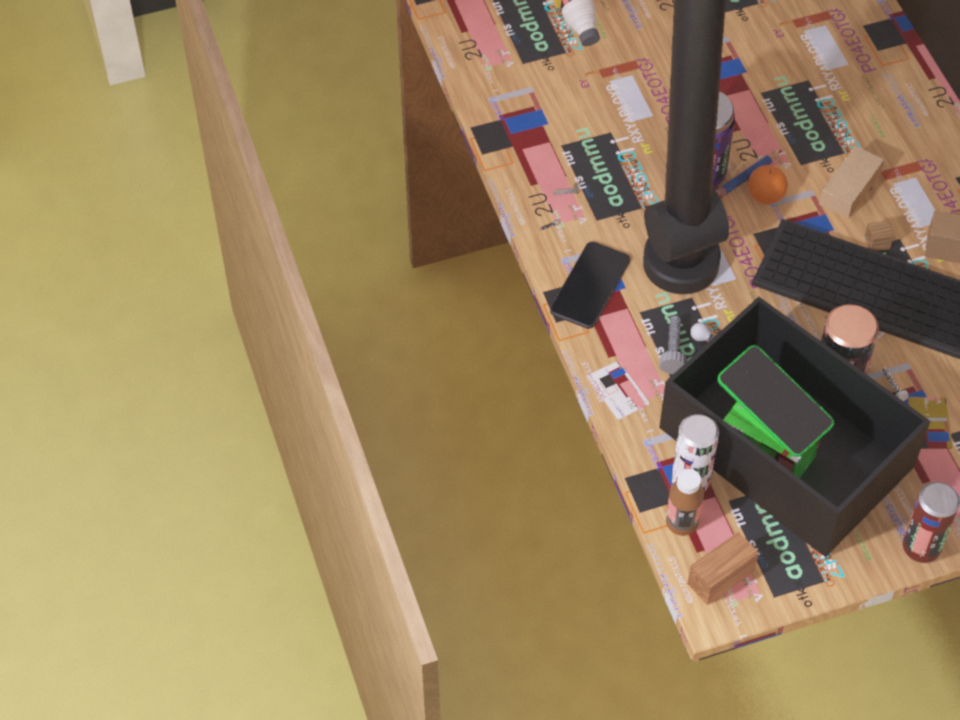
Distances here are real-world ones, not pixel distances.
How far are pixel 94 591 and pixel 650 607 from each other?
3.235 ft

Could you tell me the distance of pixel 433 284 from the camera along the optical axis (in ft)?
12.815

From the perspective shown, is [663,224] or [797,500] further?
[663,224]

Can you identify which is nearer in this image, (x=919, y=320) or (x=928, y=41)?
(x=919, y=320)

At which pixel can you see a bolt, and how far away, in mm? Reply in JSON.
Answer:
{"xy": [673, 353], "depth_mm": 2845}

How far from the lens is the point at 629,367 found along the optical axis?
287.7 cm

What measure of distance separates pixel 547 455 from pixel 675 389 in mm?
992

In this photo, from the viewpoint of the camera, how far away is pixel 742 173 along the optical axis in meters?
3.060

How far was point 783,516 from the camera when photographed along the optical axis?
2.715 meters

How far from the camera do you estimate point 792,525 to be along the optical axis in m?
2.712

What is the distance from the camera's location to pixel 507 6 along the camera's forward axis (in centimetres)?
327.9

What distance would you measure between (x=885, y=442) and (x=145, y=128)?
1943 millimetres

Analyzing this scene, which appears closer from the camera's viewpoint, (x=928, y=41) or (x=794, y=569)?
(x=794, y=569)

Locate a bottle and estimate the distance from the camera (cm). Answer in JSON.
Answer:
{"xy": [581, 19], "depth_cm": 298.3}

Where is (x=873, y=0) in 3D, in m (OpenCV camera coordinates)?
(0.650, -0.594, 3.285)

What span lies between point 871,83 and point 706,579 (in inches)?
38.46

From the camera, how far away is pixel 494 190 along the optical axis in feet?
10.044

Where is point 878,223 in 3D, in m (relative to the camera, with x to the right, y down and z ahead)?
(0.598, -0.205, 2.984)

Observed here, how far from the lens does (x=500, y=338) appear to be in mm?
3833
